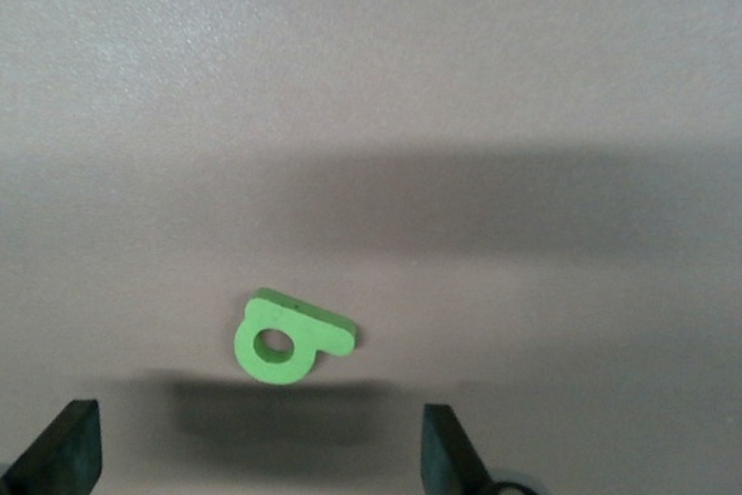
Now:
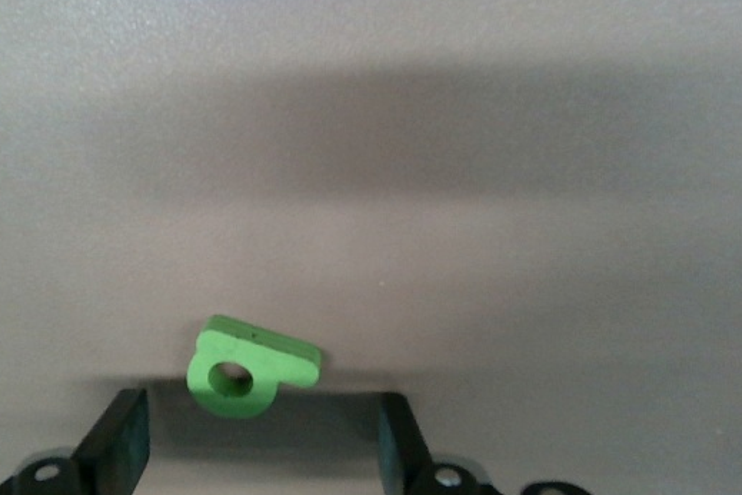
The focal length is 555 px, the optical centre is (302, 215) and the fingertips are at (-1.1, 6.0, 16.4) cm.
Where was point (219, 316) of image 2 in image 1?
[265, 289]
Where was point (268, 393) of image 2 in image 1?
[307, 359]
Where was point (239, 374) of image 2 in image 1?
[280, 344]
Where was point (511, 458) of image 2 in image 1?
[536, 454]
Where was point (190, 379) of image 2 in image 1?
[237, 344]
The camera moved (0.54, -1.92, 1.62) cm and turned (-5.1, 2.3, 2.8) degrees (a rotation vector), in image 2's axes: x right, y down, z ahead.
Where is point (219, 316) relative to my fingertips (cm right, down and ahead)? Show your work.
In image 1: (265, 289)
Lens distortion: small
Without the rotation = (265, 289) rotated by (5.1, -2.3, -2.8) degrees = (245, 242)
Shift in y = 242 - 316 = -74 px
Pixels from centre = 242 - 215 = 27 px
Depth = (focal length * move down - pixels from centre * move ahead) / shift = (555 * (-1.92) - 27 * 1.62) / (-74) = (-1065.6 - 43.74) / (-74) = -1109.34 / (-74) = 15.0 cm
Right of the camera = (x - centre x) * depth / focal length = (219 - 302) * 15.0 / 555 = -2.2 cm
Down from the camera = (y - centre y) * depth / focal length = (316 - 215) * 15.0 / 555 = 2.7 cm
Offset = (right, down, depth) - fingertips = (-2.2, 2.7, 15.0) - (-1.1, 6.0, 16.4) = (-1.1, -3.3, -1.4) cm
Between the fingers? no
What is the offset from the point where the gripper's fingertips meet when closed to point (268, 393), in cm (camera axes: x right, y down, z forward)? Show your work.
In image 1: (307, 359)
Lens distortion: small
Without the rotation = (307, 359) rotated by (5.1, -2.3, -2.8) degrees = (291, 307)
Shift in y = 307 - 393 = -86 px
Pixels from centre = 307 - 215 = 92 px
Depth = (focal length * move down - pixels from centre * move ahead) / shift = (555 * (-1.92) - 92 * 1.62) / (-86) = (-1065.6 - 149.04) / (-86) = -1214.64 / (-86) = 14.1 cm
Right of the camera = (x - centre x) * depth / focal length = (268 - 302) * 14.1 / 555 = -0.9 cm
Down from the camera = (y - centre y) * depth / focal length = (393 - 215) * 14.1 / 555 = 4.5 cm
Offset = (right, down, depth) - fingertips = (-0.9, 4.5, 14.1) - (-1.1, 6.0, 16.4) = (0.2, -1.5, -2.3) cm
Between the fingers? maybe
